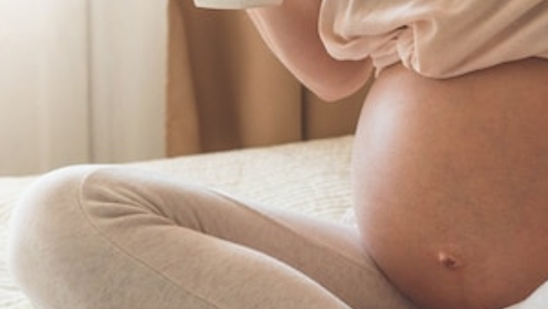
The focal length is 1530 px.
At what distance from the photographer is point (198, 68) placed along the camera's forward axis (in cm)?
257

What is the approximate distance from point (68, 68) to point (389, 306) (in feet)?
4.37

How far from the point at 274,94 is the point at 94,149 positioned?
35 centimetres

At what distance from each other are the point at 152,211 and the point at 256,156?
783mm

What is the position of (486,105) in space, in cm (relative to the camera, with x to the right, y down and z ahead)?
(17, -4, 125)

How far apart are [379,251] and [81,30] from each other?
1.32 m

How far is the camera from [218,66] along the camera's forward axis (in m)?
2.59

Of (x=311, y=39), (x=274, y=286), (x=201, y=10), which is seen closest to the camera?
(x=274, y=286)

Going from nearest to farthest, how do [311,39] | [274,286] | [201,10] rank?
[274,286] < [311,39] < [201,10]

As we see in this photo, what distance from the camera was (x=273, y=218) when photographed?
1.37 meters

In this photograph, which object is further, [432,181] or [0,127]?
[0,127]

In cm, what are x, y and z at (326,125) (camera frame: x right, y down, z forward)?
(9, -5, 261)

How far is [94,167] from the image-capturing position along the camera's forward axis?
4.38ft

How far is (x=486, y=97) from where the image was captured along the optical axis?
125cm

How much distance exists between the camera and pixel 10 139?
2571 millimetres

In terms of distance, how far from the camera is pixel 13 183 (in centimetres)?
194

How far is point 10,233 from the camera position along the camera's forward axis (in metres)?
1.30

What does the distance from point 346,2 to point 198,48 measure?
3.97 feet

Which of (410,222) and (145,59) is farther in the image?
(145,59)

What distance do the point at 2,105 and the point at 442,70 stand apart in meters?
1.41

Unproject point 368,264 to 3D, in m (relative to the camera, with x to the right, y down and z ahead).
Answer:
(0.08, 0.10, 1.36)

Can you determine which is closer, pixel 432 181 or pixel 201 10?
pixel 432 181

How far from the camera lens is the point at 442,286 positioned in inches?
50.4
